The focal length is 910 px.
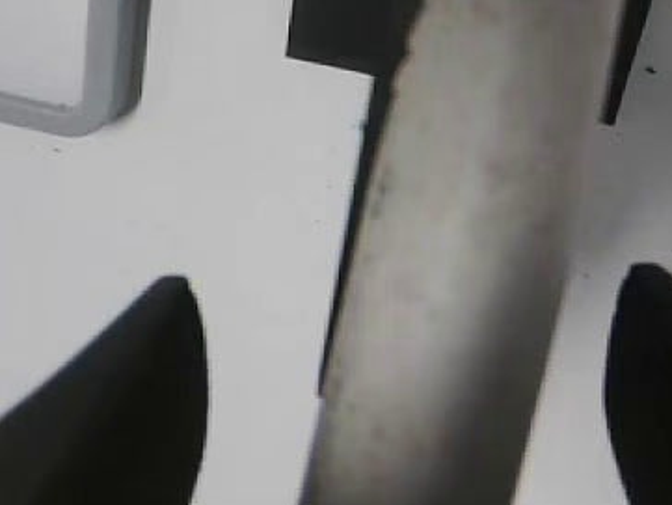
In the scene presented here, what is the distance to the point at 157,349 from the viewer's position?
0.108 metres

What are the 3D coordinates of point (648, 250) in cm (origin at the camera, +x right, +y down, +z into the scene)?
(8.0, 0.0, 22.9)

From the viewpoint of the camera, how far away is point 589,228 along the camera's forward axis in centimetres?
22.9

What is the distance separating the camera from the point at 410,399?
0.277 ft

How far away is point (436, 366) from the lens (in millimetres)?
84

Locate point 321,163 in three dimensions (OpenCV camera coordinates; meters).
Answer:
(-0.004, -0.023, 0.232)

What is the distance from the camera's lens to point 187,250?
25.3cm

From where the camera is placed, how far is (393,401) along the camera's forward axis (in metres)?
0.085

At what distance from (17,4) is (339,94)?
0.078m

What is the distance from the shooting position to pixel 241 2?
213 mm

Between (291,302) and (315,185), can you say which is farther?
(291,302)

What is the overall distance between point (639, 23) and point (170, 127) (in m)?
0.117

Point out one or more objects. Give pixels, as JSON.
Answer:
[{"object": "knife handle", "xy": [481, 172]}]

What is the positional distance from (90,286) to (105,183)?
0.034 meters

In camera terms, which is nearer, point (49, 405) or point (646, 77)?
point (49, 405)

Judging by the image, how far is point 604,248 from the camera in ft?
0.759

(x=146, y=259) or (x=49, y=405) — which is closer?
(x=49, y=405)
